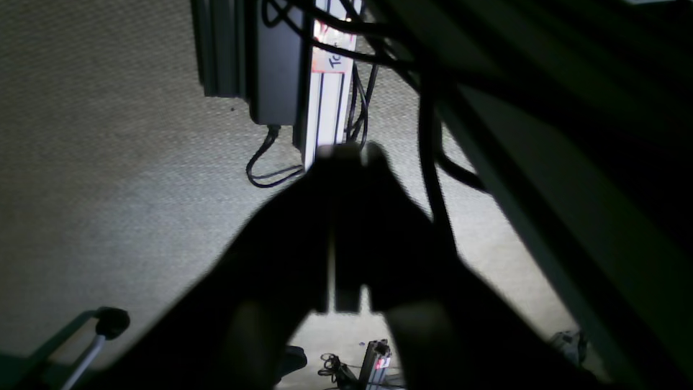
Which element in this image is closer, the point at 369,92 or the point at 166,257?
the point at 369,92

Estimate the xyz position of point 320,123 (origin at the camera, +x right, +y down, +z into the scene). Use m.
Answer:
(-0.041, -0.114, 0.628)

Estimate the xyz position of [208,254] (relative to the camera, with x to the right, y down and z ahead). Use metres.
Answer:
(-0.312, 0.135, 0.881)

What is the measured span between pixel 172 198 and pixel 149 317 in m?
0.434

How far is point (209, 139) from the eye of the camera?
0.682 metres

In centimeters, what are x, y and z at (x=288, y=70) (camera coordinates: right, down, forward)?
(-8.3, -17.6, 56.2)

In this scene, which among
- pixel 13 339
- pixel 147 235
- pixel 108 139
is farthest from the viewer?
pixel 13 339

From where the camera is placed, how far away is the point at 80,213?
735 mm

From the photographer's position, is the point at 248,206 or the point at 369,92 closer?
the point at 369,92

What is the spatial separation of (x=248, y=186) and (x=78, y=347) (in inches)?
27.91

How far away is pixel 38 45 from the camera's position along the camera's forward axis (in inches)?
20.89

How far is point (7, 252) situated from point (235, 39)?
0.653m

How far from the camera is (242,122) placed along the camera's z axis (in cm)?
67.1

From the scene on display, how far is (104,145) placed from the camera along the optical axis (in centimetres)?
65.0

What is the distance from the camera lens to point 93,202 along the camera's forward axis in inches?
28.45

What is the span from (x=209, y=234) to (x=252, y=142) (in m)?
0.257

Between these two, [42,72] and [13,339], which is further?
[13,339]

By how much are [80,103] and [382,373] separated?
1.278m

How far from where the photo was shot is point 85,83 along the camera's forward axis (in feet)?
1.890

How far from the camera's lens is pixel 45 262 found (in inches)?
31.45

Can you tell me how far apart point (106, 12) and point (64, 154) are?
26.1 cm

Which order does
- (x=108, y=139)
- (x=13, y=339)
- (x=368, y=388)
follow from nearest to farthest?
(x=108, y=139), (x=13, y=339), (x=368, y=388)

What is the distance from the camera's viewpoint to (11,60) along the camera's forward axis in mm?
536
